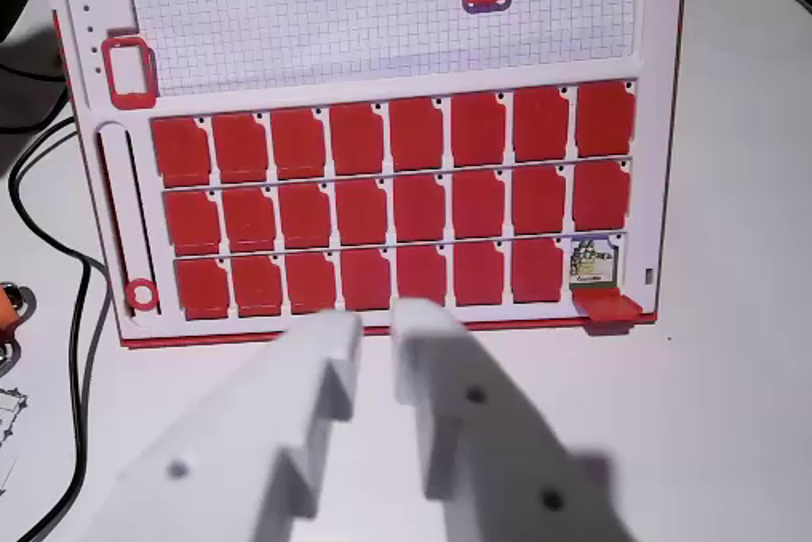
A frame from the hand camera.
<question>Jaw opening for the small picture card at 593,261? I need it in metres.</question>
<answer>Approximately 0.024 metres.</answer>
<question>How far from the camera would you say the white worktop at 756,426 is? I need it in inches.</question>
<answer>The camera is 11.1 inches from the white worktop at 756,426.</answer>
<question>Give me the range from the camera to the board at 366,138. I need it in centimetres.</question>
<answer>29.1 centimetres.</answer>
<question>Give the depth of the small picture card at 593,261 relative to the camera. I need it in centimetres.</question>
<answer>30.3 centimetres.</answer>
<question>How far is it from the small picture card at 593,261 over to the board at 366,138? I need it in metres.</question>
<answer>About 0.141 metres, straight-line.</answer>
